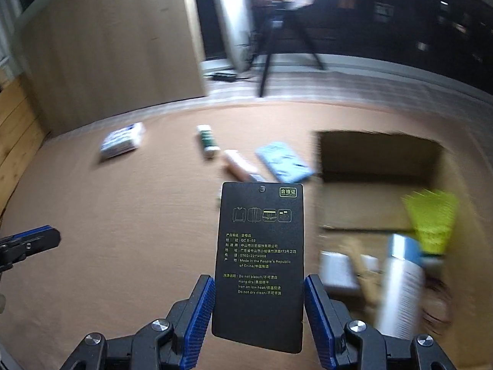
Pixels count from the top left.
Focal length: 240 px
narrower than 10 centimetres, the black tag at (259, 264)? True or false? true
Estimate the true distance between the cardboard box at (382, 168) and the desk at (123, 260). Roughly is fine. Straight line: 33 centimetres.
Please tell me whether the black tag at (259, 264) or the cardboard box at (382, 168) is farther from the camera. The cardboard box is the more distant one.
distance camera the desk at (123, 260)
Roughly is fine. Estimated at 25 centimetres.
